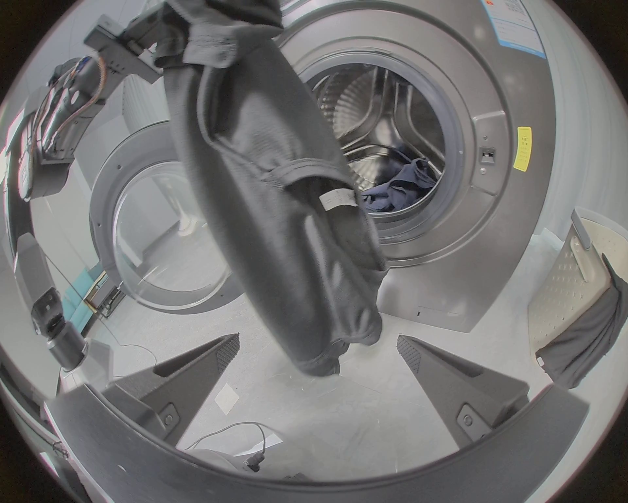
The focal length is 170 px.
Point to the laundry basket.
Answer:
(569, 288)

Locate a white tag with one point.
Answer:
[338, 199]

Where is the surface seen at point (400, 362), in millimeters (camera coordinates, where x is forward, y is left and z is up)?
(384, -235, -306)

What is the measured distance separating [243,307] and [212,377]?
739mm

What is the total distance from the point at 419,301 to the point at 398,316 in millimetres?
123

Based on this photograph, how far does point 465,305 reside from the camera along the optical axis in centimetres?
29.5

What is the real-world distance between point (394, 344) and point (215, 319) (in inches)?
30.46

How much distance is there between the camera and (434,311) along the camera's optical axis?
364 millimetres

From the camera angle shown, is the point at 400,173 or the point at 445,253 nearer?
the point at 445,253

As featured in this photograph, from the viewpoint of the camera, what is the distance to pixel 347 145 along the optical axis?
0.50m

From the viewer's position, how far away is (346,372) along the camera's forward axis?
0.41 metres

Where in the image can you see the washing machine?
(497, 99)

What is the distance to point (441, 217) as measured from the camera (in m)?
0.22

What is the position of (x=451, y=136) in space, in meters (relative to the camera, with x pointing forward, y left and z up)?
(0.146, -0.168, 0.140)

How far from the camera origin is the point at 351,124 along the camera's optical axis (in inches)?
17.39

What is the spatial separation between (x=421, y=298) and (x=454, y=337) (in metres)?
0.19

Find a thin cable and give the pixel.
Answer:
[243,424]

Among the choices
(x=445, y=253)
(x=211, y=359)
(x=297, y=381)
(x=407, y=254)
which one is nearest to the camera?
(x=211, y=359)

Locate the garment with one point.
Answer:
(275, 197)

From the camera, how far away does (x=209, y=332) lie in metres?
0.67

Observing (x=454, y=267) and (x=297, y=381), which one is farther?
(x=297, y=381)

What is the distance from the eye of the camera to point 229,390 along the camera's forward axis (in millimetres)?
443
